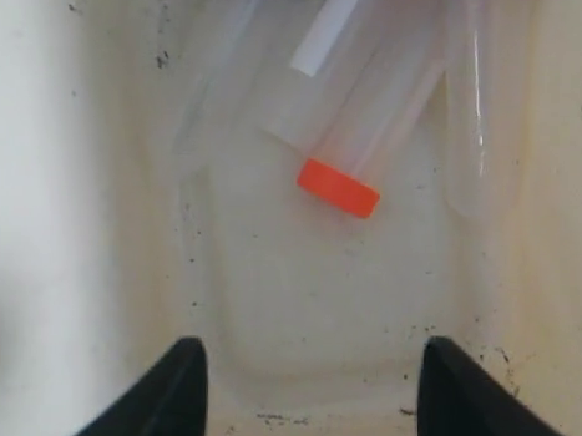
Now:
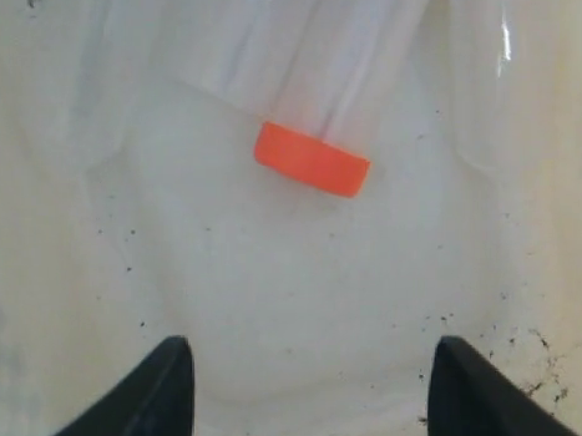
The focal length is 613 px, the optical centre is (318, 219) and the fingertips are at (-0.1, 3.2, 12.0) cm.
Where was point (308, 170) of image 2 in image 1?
[335, 194]
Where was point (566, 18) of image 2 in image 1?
[526, 107]
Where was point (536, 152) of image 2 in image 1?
[505, 206]
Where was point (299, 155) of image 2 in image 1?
[330, 183]
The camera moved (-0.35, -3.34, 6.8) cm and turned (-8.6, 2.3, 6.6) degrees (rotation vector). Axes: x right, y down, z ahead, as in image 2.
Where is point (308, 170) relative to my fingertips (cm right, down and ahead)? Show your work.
In image 1: (335, 194)
Lens distortion: small
Without the rotation = (335, 194) rotated by (8.6, -2.3, -6.6) degrees = (302, 100)
Shift in y = 100 - 170 = -70 px
Pixels from centre = 100 - 219 = -119 px
Depth = (focal length * move down - pixels from centre * move ahead) / shift = (613 * (-3.34) - (-119) * 6.8) / (-70) = (-2047.42 - (-809.2)) / (-70) = -1238.22 / (-70) = 17.7 cm
Right of the camera = (x - centre x) * depth / focal length = (308 - 318) * 17.7 / 613 = -0.3 cm
Down from the camera = (y - centre y) * depth / focal length = (170 - 219) * 17.7 / 613 = -1.4 cm
From the fingertips = (right, down, depth) - fingertips = (-0.3, -1.4, 17.7) - (-0.1, 3.2, 12.0) = (-0.2, -4.6, 5.7) cm
Would closing now pinch that exact spot? no
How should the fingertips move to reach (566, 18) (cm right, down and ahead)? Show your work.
In image 1: (526, 107)
Lens distortion: small
Without the rotation = (526, 107) rotated by (8.6, -2.3, -6.6) degrees = (487, -12)
Shift in x = 487 - 566 = -79 px
Pixels from centre = 487 - 318 = 169 px
Depth = (focal length * move right - pixels from centre * move ahead) / shift = (613 * (-0.35) - 169 * 6.8) / (-79) = (-214.55 - 1149.2) / (-79) = -1363.75 / (-79) = 17.3 cm
Right of the camera = (x - centre x) * depth / focal length = (566 - 318) * 17.3 / 613 = 7.0 cm
Down from the camera = (y - centre y) * depth / focal length = (18 - 219) * 17.3 / 613 = -5.7 cm
From the fingertips = (right, down, depth) - fingertips = (7.0, -5.7, 17.3) - (-0.1, 3.2, 12.0) = (7.1, -8.9, 5.3) cm
Would closing now pinch that exact spot? no
